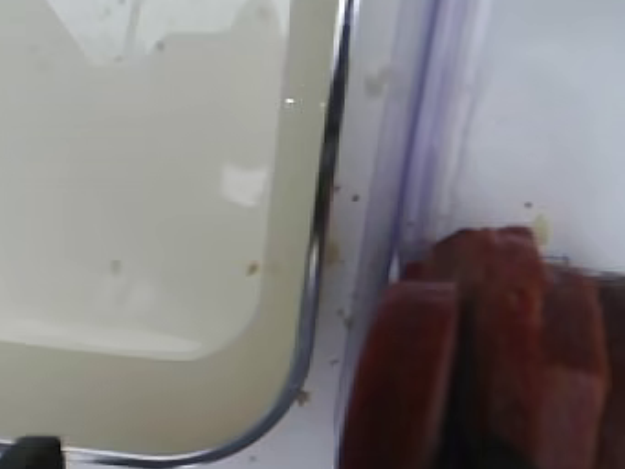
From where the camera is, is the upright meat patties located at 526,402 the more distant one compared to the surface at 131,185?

No

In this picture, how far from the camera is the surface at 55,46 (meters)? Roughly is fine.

Approx. 0.17 meters

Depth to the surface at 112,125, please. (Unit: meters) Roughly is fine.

Approx. 0.17 meters

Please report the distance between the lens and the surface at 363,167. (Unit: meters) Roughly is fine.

Approx. 0.17 meters

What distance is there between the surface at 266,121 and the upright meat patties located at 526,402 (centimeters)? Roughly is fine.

Approx. 7 centimeters

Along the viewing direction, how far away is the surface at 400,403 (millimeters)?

Approx. 109 millimeters

